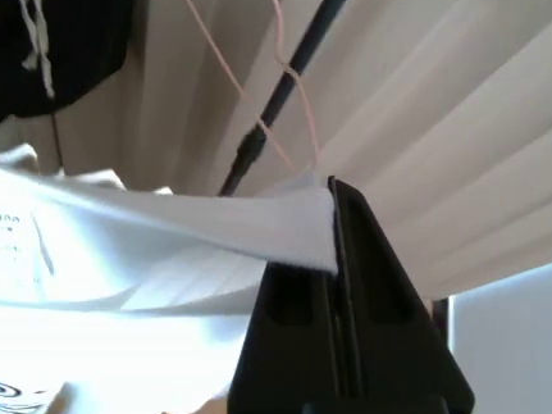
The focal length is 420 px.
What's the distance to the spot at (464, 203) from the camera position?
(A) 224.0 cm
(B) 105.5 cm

B

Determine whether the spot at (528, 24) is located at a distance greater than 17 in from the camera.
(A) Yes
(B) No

A

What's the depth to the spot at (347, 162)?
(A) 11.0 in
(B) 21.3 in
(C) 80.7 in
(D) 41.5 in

D

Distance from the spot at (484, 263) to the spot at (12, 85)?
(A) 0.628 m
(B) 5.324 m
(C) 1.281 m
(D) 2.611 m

C

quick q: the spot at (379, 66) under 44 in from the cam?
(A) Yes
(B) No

A

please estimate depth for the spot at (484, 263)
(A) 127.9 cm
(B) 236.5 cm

A

